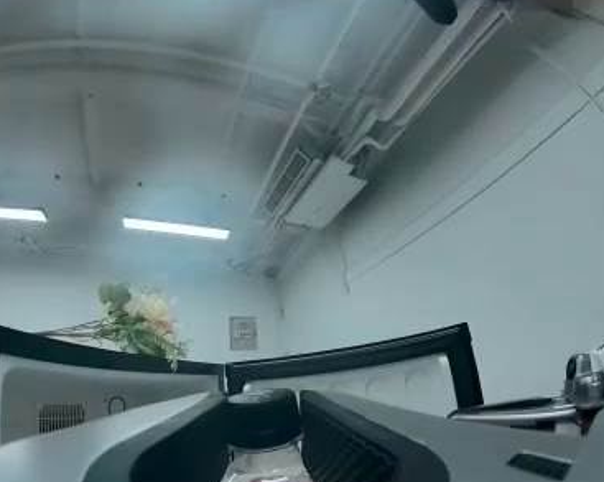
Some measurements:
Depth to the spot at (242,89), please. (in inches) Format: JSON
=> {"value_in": 78.1}
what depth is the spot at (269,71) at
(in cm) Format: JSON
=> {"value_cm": 197.3}
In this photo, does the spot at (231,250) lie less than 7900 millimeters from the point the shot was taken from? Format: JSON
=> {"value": true}
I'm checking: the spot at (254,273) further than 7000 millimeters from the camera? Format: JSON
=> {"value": false}
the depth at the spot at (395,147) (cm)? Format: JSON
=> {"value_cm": 253.3}
